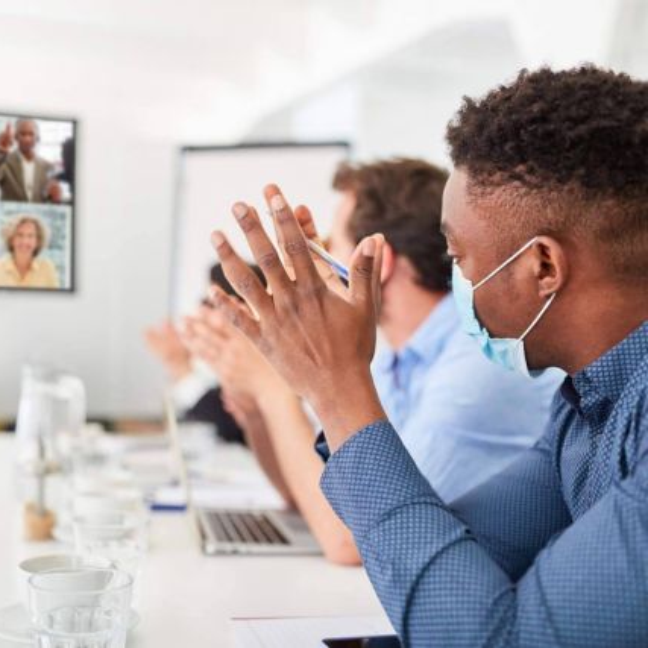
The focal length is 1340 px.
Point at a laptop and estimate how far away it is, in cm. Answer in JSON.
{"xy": [240, 521], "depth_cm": 213.4}
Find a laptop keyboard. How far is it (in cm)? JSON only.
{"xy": [245, 527], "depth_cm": 208.7}
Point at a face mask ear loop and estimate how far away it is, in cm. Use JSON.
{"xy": [506, 263], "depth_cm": 156.1}
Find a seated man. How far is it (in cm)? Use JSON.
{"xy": [402, 369], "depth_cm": 223.8}
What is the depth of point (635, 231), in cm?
148.6
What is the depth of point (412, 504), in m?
1.456
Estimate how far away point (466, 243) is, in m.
1.595
